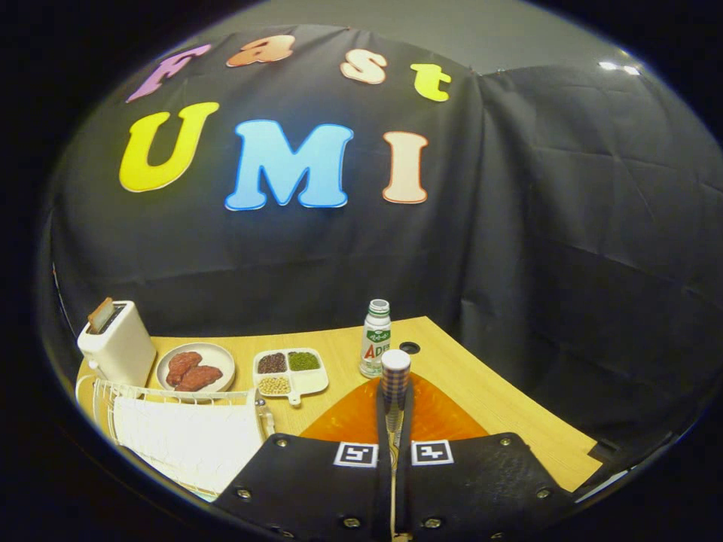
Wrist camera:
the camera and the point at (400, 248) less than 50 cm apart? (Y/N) N.
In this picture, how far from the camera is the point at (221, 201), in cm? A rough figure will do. Depth: 57 cm.
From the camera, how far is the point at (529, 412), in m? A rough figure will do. 0.32 m or so.
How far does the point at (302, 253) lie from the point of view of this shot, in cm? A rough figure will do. Around 71 cm.
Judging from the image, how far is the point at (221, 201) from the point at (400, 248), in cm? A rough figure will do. About 61 cm, straight-line.
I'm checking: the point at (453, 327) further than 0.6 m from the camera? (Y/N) Y.
